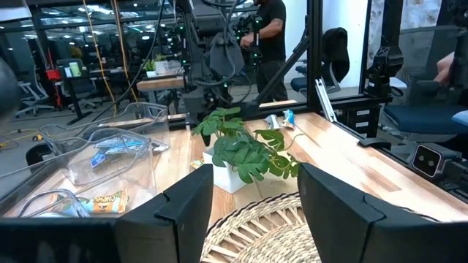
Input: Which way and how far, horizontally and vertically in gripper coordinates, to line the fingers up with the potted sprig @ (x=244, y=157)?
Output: Move the gripper 0.001 meters to the right and 0.089 meters down.
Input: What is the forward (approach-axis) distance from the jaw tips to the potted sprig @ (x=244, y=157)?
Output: 0.205 meters more.
